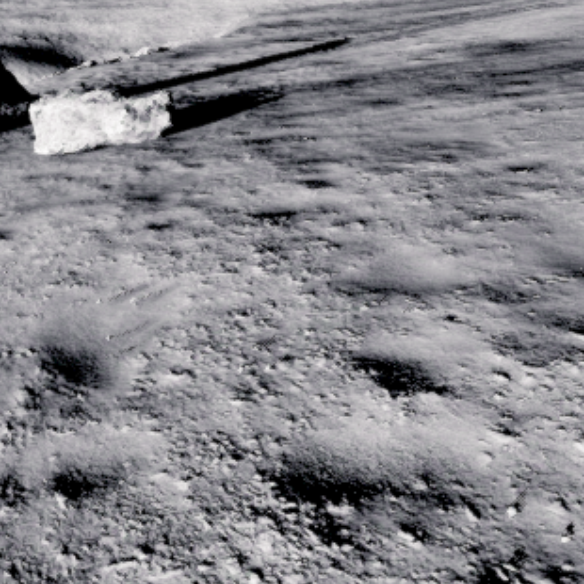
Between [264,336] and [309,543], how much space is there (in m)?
1.88

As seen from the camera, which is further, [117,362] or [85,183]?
[85,183]

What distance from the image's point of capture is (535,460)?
314 centimetres

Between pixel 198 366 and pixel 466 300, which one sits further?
pixel 466 300

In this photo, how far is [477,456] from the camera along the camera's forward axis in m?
3.20

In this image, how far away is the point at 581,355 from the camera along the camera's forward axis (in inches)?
153

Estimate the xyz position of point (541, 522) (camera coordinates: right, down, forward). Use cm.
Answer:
(108, 101, 281)

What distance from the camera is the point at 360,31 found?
48335mm

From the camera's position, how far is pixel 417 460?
10.5 feet

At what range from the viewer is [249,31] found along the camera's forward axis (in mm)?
66211

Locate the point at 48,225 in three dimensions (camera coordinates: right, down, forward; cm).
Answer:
(-320, -88, 754)

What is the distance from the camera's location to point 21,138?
15930 mm

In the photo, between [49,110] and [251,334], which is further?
[49,110]

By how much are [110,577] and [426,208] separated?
15.7ft

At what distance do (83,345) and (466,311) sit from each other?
2.90m

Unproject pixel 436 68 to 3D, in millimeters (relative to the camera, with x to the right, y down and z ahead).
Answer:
(3296, -5251, 14701)

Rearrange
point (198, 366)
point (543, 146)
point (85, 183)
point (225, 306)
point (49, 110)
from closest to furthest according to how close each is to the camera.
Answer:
point (198, 366) < point (225, 306) < point (543, 146) < point (85, 183) < point (49, 110)

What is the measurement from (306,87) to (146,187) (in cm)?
883

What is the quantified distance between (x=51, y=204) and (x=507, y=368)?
6885mm

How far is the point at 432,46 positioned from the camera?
18852 millimetres

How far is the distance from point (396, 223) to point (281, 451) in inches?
131

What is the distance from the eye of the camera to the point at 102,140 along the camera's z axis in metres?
11.8

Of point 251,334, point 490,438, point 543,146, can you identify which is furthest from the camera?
point 543,146
